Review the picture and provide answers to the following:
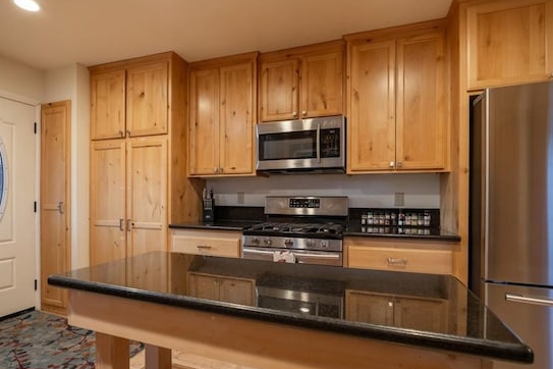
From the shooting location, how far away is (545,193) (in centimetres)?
171

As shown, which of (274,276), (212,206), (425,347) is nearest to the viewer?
(425,347)

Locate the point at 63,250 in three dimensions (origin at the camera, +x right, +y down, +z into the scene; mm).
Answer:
(-2163, 668, 2911)

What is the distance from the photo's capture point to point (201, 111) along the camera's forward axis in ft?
10.0

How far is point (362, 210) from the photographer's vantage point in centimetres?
285

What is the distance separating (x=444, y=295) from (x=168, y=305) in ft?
2.69

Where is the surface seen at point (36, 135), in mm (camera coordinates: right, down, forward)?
(-2535, -518, 3058)

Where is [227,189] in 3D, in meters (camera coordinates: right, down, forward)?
(-0.54, 0.05, 3.28)

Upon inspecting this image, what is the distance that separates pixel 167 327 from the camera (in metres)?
0.88

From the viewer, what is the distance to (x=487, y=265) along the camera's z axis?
1825mm

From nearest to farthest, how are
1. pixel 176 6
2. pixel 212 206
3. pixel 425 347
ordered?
pixel 425 347, pixel 176 6, pixel 212 206

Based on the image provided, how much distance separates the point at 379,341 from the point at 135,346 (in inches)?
91.3

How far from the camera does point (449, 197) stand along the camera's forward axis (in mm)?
2338

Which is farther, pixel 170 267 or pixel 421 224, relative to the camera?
pixel 421 224

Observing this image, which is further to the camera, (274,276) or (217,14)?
(217,14)

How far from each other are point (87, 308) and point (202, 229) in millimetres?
1676

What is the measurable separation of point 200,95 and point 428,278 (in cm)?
266

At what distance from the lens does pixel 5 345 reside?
2255 millimetres

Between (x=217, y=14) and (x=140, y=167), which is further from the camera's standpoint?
(x=140, y=167)

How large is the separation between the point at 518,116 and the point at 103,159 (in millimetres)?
3372

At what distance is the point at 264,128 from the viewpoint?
2.77 metres

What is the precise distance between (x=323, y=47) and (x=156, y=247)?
7.81 ft

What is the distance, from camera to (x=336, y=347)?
28.8 inches
